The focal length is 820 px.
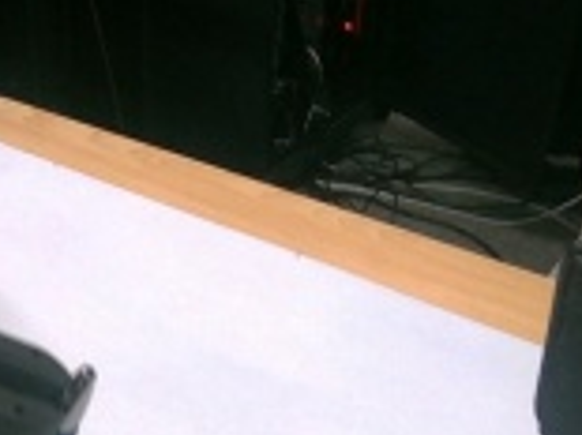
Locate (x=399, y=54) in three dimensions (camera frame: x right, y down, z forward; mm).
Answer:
(270, -429, 2271)

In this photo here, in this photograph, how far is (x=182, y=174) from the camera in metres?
0.626

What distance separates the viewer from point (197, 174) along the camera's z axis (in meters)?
0.628

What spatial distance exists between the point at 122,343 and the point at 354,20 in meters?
1.969

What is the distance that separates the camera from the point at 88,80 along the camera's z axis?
166.4 centimetres

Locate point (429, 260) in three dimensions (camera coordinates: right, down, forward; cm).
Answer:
(8.3, 2.7, 54.6)

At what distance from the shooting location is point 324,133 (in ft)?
7.180

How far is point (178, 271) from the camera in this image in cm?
47.4

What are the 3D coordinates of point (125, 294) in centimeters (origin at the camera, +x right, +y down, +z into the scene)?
(-9.2, 4.3, 44.8)

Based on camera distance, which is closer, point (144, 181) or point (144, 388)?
point (144, 388)

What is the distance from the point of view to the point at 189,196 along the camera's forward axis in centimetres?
59.2

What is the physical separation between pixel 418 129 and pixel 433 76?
348 millimetres

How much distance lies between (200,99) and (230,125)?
92mm

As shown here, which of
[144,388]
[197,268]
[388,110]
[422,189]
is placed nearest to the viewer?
[144,388]

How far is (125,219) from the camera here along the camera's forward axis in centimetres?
52.3

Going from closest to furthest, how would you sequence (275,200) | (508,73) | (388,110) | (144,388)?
(144,388) → (275,200) → (508,73) → (388,110)

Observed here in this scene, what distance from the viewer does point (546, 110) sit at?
1.876m

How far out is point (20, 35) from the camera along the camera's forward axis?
1.560m

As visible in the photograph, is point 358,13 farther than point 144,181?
Yes

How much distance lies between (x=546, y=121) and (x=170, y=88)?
79.2 centimetres

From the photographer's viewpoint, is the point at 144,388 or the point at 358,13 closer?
the point at 144,388

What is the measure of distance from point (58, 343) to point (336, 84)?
1934 mm

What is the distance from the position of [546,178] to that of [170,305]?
64.39 inches
